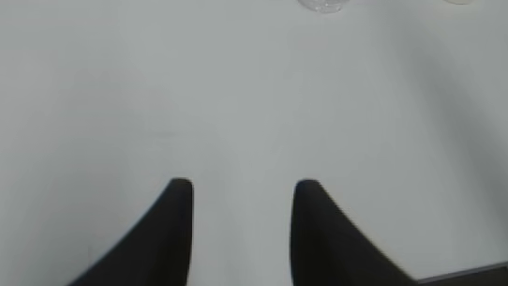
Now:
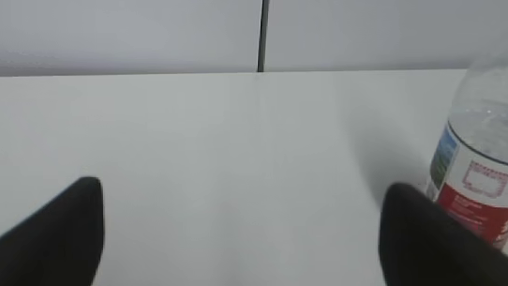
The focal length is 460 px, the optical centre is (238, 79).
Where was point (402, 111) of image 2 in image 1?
out of view
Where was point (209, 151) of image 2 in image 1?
out of view
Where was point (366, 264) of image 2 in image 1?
[271, 5]
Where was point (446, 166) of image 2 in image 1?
out of view
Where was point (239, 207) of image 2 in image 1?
out of view
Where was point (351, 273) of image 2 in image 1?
[260, 9]
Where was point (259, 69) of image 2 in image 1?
out of view
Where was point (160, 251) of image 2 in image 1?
[133, 3]
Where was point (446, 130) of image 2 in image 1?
out of view
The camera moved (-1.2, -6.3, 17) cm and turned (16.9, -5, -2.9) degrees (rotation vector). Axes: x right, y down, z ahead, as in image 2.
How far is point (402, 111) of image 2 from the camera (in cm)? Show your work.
In image 1: out of view, so can't triangulate
Depth by eye ≈ 50.3 cm
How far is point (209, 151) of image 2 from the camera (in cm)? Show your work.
In image 1: out of view, so can't triangulate
Depth by eye ≈ 43.2 cm
